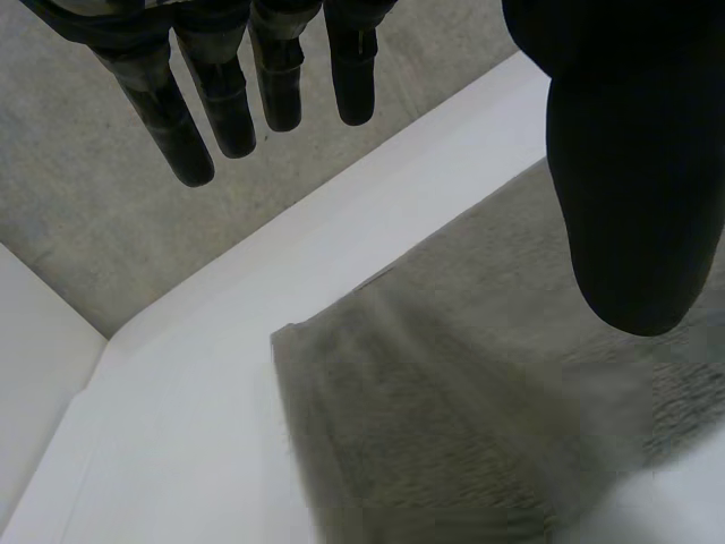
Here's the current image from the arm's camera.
1. Can you tell how far the spot at pixel x=348, y=366 is from the camera in cm? Use a full sentence.
By my estimate, the spot at pixel x=348, y=366 is 26.0 cm from the camera.
2. Can you tell how far the spot at pixel x=338, y=186 is from the camera in cm? Use a full sentence.
By my estimate, the spot at pixel x=338, y=186 is 61.1 cm from the camera.
3. Can you tell how far the spot at pixel x=645, y=458 is from the camera in cm? Use a full sentence.
By my estimate, the spot at pixel x=645, y=458 is 14.1 cm from the camera.
4. Can you tell how far the spot at pixel x=617, y=359 is from the camera in cm? Use a full sentence.
By my estimate, the spot at pixel x=617, y=359 is 17.4 cm from the camera.
5. Can you tell how far the spot at pixel x=181, y=467 is from the camera in cm? Use a full sentence.
By my estimate, the spot at pixel x=181, y=467 is 27.0 cm from the camera.
6. Can you tell how far the spot at pixel x=84, y=450 is from the camera in cm? Use a full sentence.
By my estimate, the spot at pixel x=84, y=450 is 36.5 cm from the camera.
